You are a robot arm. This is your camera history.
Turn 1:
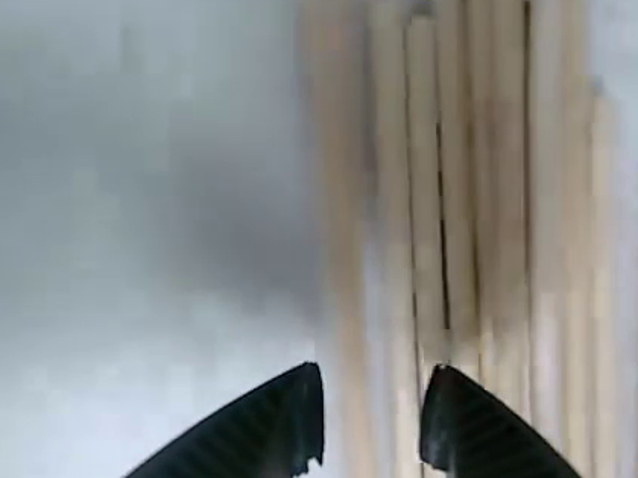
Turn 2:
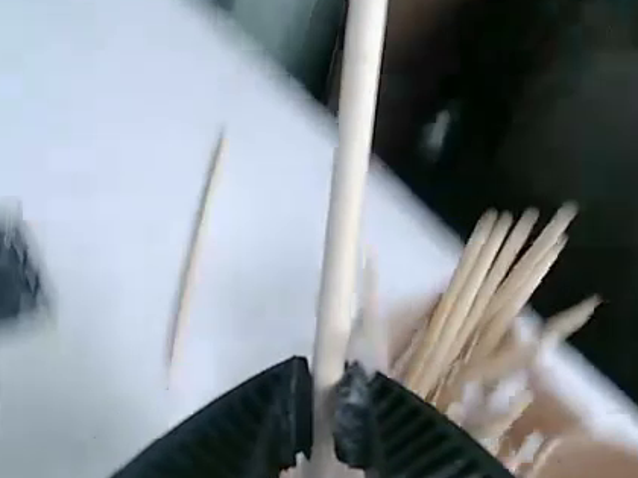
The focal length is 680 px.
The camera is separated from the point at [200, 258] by 17.2 inches.
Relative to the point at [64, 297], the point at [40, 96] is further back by 3.4 inches.
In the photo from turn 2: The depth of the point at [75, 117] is 18.7 inches.
